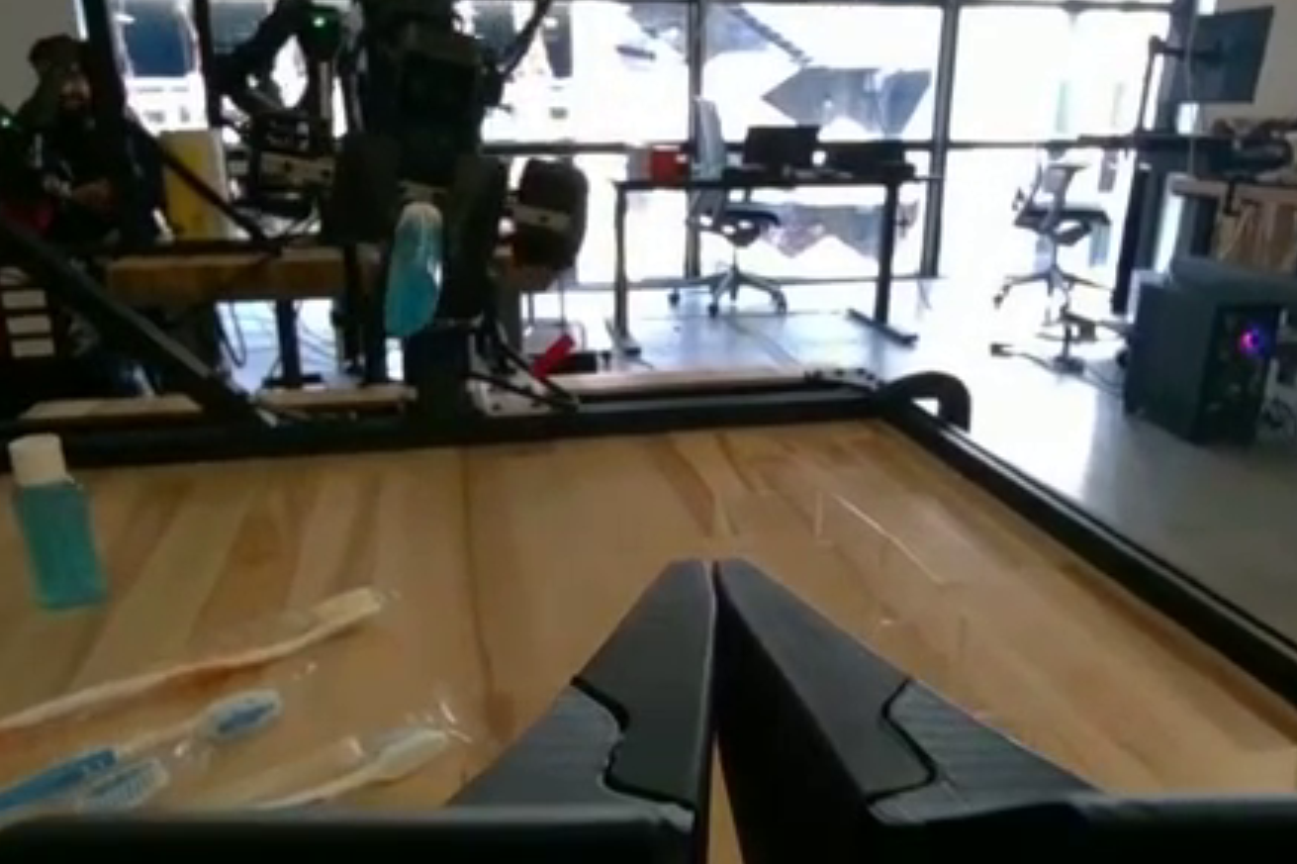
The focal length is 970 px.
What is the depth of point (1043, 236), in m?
4.535
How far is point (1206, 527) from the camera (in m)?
2.534
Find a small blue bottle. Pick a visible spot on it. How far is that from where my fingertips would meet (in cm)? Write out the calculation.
Where the fingertips would meet: at (729, 608), depth ≈ 10.9 cm
Small blue bottle: at (51, 500), depth ≈ 48.0 cm
Forward = object depth − fingertip depth = 48.0 − 10.9 = 37.1 cm
Right of the fingertips ≈ -30.4 cm
Down from the fingertips ≈ 1.0 cm
Straight-line distance = √(forward² + right² + down²) = √(37.1² + (-30.4)² + 1.0²) = 48.0 cm
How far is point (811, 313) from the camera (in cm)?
461.9
